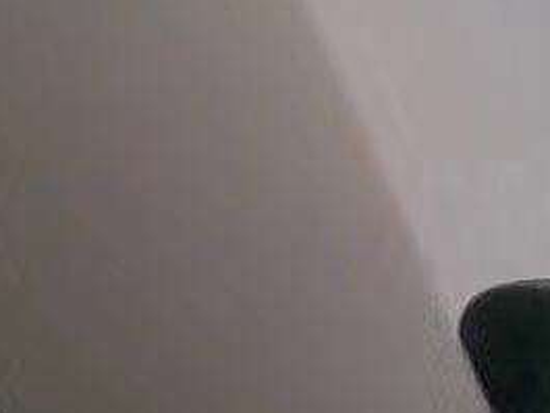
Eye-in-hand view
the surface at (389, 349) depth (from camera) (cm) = 7
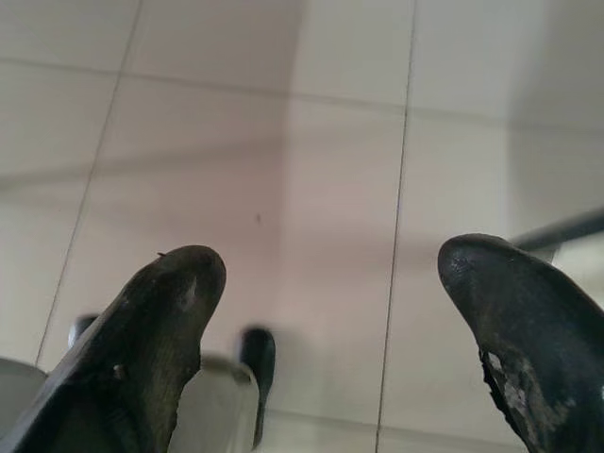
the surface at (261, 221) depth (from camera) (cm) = 65
